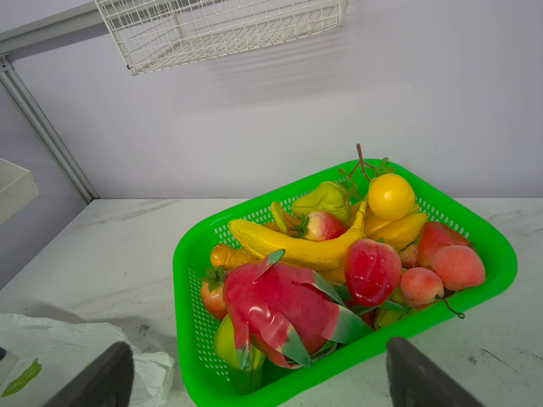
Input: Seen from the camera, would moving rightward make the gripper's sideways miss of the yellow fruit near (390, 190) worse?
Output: No.
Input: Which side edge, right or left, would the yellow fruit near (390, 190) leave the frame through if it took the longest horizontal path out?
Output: Left.
